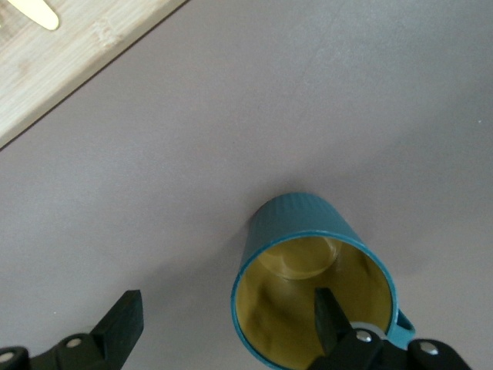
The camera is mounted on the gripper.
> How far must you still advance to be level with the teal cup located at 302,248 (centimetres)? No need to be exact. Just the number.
7
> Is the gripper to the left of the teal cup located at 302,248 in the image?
Yep
